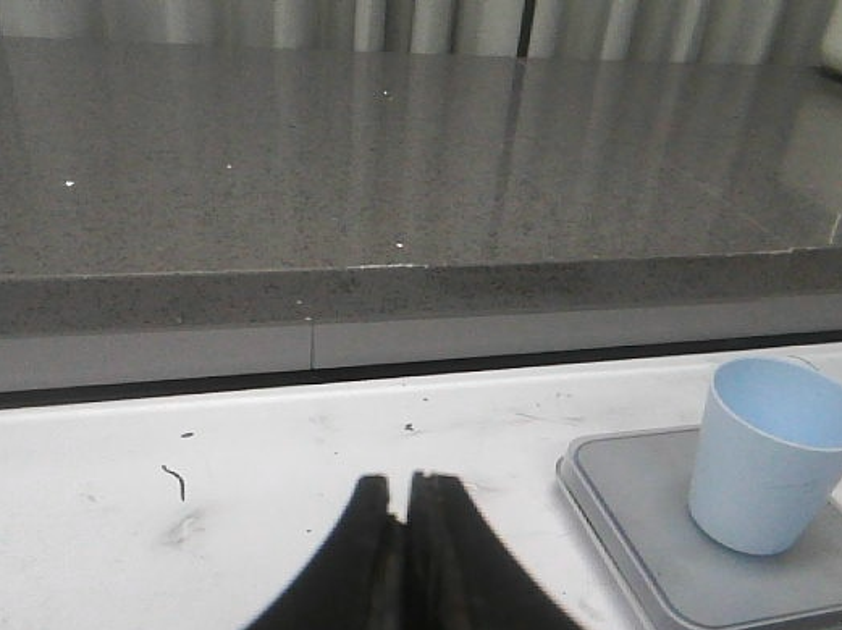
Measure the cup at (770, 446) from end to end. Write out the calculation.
True size ≈ 10.2 cm
Edges: (722, 543), (809, 369)
Size in the image = √((809 - 722)² + (543 - 369)²) = 195 px
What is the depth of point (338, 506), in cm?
47.6
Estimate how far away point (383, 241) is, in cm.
57.1
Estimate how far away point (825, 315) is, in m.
0.683
